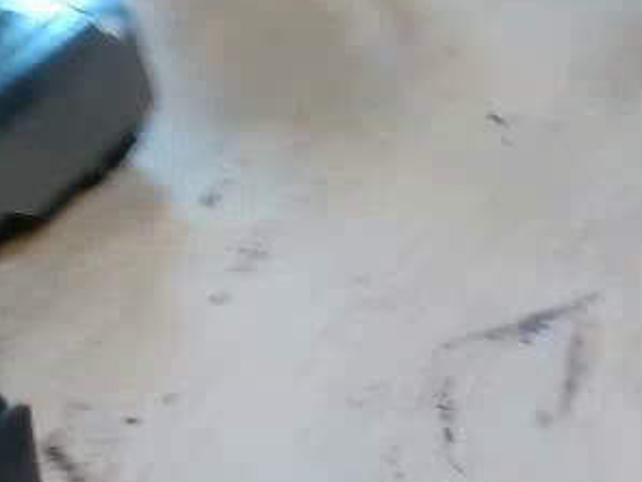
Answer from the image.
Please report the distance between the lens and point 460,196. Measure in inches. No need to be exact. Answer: 19 inches
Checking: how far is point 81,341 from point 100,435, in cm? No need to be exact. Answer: 4 centimeters
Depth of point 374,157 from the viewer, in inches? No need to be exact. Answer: 19 inches
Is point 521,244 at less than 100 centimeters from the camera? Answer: yes
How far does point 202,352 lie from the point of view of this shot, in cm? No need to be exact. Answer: 42 centimeters
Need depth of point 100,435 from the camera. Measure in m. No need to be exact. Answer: 0.39 meters
